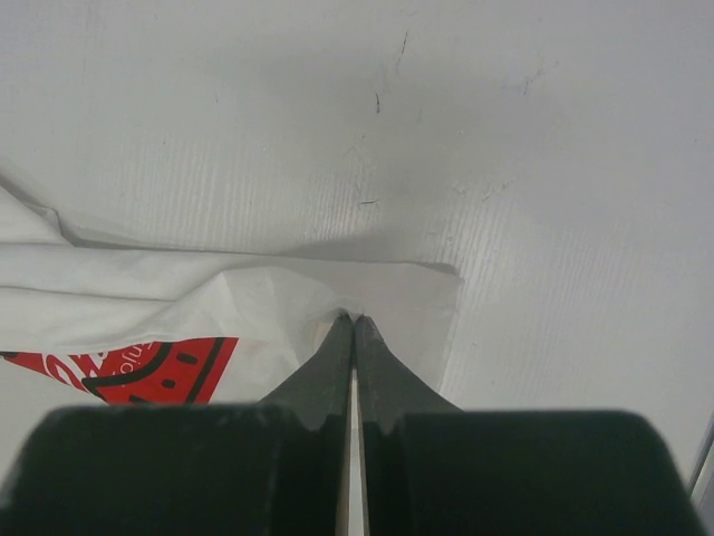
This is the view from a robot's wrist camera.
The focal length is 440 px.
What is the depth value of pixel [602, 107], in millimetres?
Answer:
Around 285 millimetres.
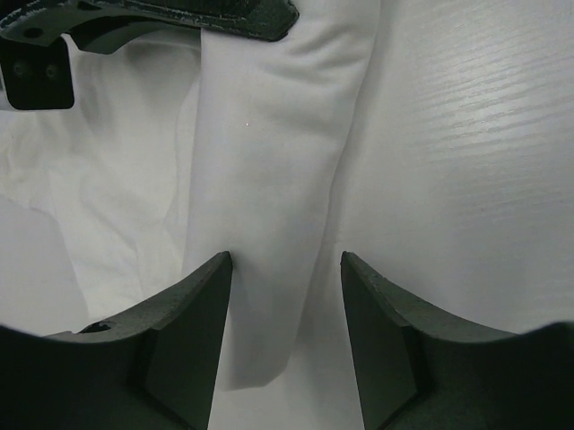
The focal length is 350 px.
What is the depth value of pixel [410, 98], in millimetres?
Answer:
Around 146 millimetres.
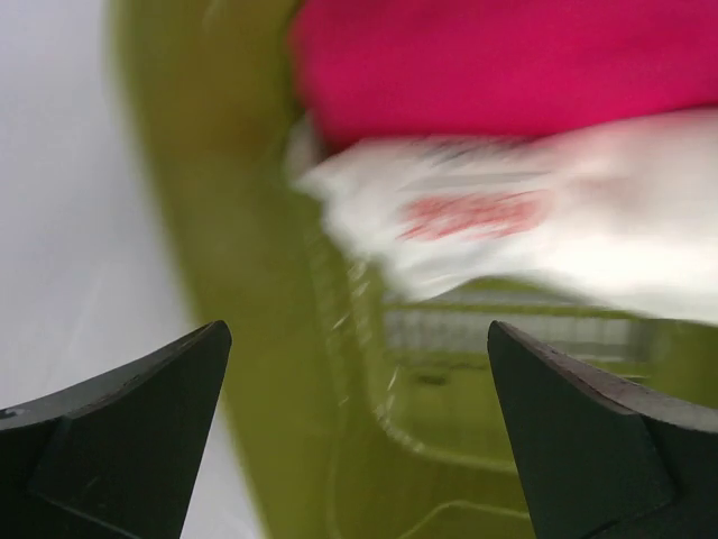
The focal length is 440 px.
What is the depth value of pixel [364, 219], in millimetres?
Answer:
Around 208 millimetres.
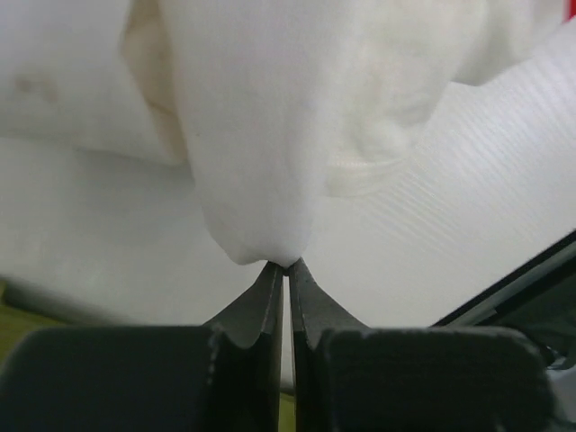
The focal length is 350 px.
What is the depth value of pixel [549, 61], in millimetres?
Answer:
Around 148 millimetres.
